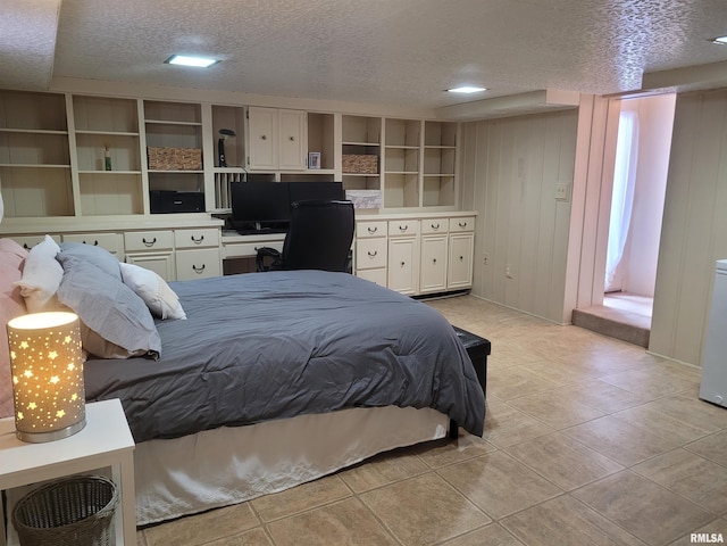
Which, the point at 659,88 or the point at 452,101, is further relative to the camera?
the point at 452,101

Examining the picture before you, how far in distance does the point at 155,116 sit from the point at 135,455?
348cm

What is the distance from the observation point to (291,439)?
2.25 meters

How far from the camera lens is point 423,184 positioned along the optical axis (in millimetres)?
6023

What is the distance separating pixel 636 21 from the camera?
228 cm

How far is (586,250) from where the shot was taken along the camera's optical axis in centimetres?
479

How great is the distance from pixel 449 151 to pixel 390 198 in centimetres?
88

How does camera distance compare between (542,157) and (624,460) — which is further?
(542,157)

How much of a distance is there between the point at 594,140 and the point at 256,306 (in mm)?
3468

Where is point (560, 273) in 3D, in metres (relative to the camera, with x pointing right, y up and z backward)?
(1.80, -0.01, -4.79)

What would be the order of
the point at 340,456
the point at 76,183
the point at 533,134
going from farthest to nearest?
1. the point at 533,134
2. the point at 76,183
3. the point at 340,456

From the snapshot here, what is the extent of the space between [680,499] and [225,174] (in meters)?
4.18

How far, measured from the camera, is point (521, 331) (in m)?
4.63

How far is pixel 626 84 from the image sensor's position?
3.95 meters

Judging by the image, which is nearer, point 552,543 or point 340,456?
point 552,543

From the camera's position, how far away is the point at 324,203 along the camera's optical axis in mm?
3869

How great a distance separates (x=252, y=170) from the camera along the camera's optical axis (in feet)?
15.6

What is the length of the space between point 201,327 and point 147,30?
4.86ft

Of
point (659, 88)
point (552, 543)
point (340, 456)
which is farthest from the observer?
point (659, 88)

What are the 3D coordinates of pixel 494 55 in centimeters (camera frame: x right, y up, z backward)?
(75, 124, -298)

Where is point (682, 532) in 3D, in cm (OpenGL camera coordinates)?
(123, -100, -202)

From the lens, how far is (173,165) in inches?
178

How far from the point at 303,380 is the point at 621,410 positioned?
6.66 feet
